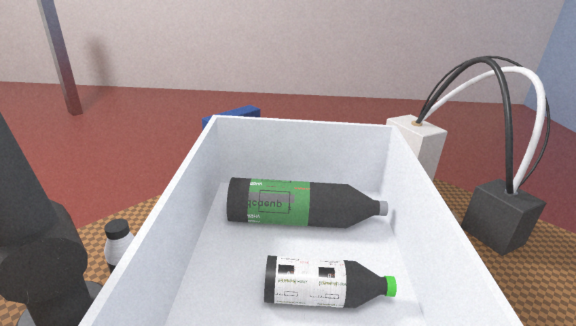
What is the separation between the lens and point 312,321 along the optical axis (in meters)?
0.492

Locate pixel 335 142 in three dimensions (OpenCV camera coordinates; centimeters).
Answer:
(10.5, -4.6, 74.5)

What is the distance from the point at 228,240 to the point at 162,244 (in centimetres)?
19.7

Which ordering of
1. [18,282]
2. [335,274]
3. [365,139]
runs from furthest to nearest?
[365,139]
[335,274]
[18,282]

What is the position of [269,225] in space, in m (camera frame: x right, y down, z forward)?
(-0.038, 0.126, 0.675)

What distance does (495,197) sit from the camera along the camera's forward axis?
24.53 inches

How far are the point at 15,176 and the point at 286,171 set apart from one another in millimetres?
526

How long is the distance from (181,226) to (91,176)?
1.704 m

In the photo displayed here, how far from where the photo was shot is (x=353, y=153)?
75.7cm

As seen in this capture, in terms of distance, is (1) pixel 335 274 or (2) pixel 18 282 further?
(1) pixel 335 274

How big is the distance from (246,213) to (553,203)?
205.1 cm

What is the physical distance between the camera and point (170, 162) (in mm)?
2111

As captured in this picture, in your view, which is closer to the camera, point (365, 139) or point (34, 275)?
point (34, 275)

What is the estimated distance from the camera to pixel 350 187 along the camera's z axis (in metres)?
0.653

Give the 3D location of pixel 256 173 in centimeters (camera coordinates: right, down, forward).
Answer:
(-7.4, 2.5, 79.1)

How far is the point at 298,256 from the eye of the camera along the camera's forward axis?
0.605 meters

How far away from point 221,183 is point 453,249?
0.528 meters

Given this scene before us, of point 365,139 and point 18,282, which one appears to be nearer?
point 18,282

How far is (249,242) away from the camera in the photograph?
2.072ft

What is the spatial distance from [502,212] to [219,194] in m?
0.567

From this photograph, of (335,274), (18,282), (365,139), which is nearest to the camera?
(18,282)

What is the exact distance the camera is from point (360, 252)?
2.041 feet

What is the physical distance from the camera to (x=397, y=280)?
0.567 metres
